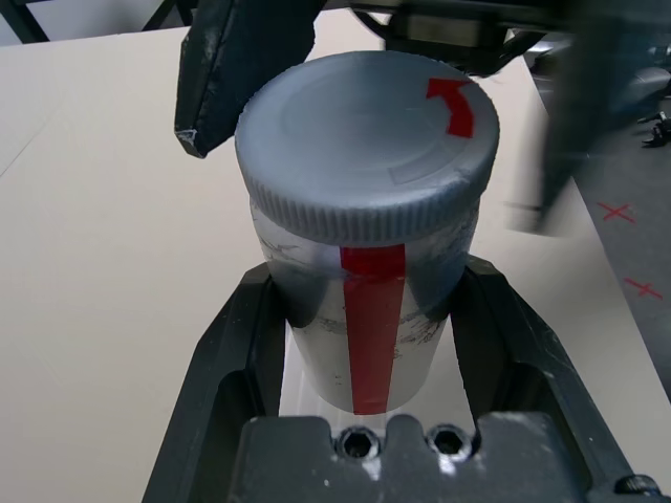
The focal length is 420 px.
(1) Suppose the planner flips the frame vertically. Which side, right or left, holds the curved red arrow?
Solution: right
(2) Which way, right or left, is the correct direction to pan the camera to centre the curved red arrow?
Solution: right
